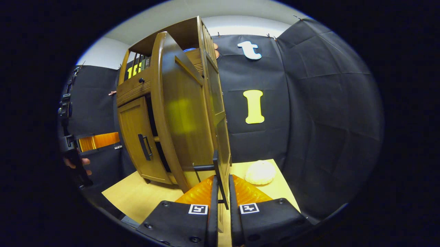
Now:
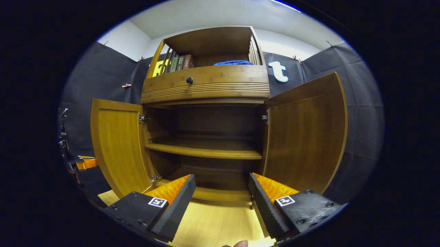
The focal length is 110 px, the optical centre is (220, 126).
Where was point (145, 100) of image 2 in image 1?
[119, 103]
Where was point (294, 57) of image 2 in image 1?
[268, 35]
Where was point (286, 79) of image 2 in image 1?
[258, 56]
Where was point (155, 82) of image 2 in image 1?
[123, 87]
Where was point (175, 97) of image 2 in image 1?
[135, 95]
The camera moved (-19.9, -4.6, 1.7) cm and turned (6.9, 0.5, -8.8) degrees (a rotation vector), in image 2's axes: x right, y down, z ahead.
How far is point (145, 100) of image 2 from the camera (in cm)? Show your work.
Match in image 1: (119, 103)
Lens distortion: too large to triangulate
Estimated depth ≈ 39.2 cm
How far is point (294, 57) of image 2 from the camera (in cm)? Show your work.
Match in image 1: (268, 35)
Lens distortion: too large to triangulate
Estimated depth ≈ 87.4 cm
